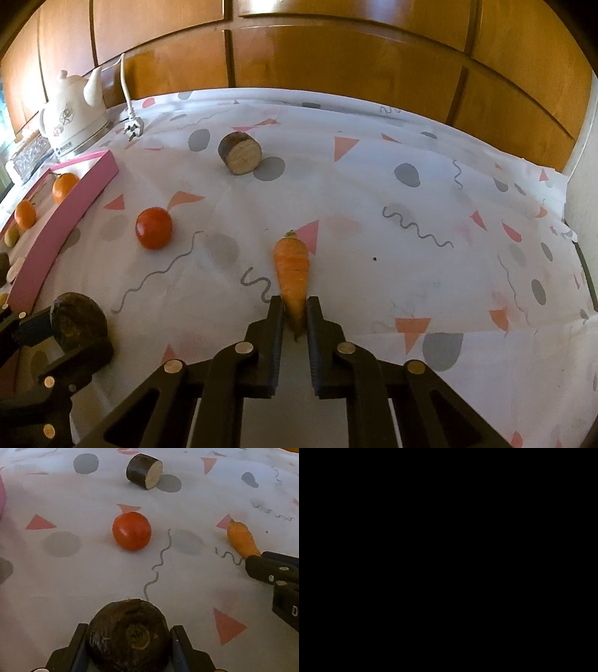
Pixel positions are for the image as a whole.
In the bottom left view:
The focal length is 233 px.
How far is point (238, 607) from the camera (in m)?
0.149
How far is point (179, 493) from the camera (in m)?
0.244
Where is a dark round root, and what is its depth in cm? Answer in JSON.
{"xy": [129, 642], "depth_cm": 10.1}
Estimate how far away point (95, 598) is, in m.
0.144
